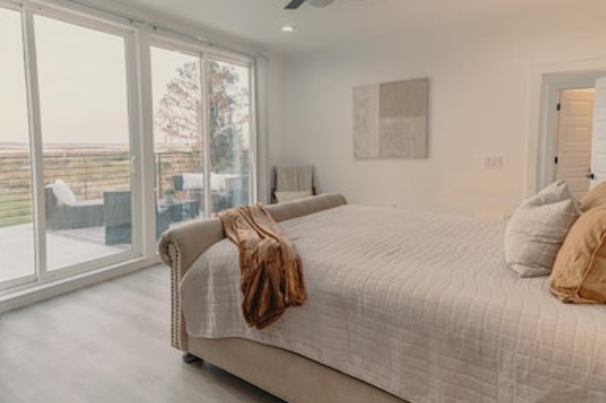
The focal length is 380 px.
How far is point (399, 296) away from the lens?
1.53 metres

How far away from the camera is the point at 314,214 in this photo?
2978 millimetres

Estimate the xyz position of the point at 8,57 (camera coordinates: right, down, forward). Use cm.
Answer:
(-235, -115, 280)

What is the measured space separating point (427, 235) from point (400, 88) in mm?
2769

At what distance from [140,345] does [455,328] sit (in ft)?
6.39

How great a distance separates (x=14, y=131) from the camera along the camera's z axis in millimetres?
2899

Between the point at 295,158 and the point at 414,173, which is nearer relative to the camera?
the point at 414,173

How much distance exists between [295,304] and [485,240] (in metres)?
1.28

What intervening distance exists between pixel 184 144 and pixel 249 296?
2.95m

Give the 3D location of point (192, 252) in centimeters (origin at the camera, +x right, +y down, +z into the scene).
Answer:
(-62, 27, 210)

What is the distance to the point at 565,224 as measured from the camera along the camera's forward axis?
66.5 inches

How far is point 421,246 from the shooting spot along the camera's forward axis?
84.5 inches

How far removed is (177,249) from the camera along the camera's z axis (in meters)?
2.08

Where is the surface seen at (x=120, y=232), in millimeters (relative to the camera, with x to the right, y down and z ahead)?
(-1855, 295, 3778)

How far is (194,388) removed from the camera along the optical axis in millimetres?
2079

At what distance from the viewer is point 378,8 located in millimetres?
3656

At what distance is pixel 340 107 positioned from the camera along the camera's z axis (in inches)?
203

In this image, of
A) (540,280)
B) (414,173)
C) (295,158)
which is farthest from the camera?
(295,158)

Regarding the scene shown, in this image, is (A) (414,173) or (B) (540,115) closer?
(B) (540,115)

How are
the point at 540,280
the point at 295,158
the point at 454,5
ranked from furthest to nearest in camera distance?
the point at 295,158
the point at 454,5
the point at 540,280

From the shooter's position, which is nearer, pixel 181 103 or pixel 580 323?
pixel 580 323

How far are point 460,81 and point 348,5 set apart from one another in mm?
1626

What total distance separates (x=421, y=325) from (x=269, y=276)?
694 millimetres
